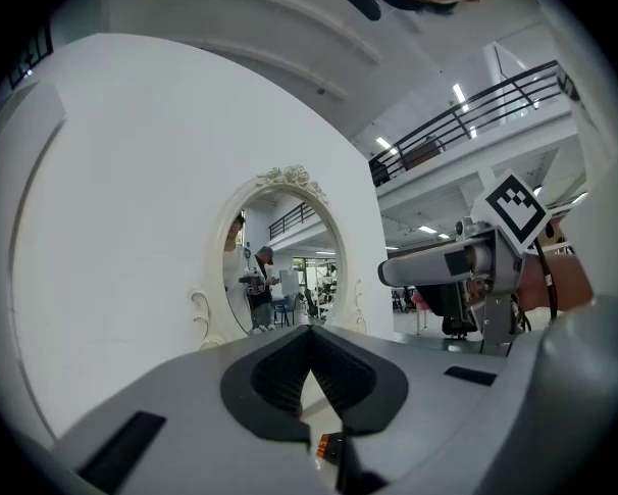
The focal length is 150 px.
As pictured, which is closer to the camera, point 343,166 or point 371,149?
point 343,166

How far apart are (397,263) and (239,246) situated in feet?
1.348

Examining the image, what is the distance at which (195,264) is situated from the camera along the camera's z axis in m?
0.334

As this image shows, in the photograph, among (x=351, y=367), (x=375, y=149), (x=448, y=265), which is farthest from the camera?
(x=375, y=149)

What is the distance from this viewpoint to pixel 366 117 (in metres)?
3.428

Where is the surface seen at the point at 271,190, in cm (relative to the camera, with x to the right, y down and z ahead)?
(-13.1, -20.1, 51.3)

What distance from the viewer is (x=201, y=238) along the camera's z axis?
1.156 feet

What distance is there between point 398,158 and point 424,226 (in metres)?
2.621

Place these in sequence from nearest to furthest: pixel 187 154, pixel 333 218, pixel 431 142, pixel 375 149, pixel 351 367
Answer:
pixel 351 367 < pixel 187 154 < pixel 333 218 < pixel 431 142 < pixel 375 149

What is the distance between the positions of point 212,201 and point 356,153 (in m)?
1.043

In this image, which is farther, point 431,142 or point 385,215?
point 385,215

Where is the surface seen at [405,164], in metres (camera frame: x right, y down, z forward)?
(1.860, -1.610, 2.467)

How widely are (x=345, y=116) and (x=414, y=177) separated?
300.5 cm

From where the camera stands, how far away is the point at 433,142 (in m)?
2.019

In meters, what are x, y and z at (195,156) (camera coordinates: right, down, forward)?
(-0.355, -0.284, 0.374)

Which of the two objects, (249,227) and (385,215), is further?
(385,215)

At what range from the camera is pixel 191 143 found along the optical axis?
0.377 metres

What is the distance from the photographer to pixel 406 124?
135.77 inches

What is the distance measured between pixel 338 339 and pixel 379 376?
38 mm

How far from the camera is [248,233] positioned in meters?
0.452

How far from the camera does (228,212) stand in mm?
400

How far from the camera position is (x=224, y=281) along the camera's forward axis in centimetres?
38.2

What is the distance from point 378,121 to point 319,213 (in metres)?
5.087
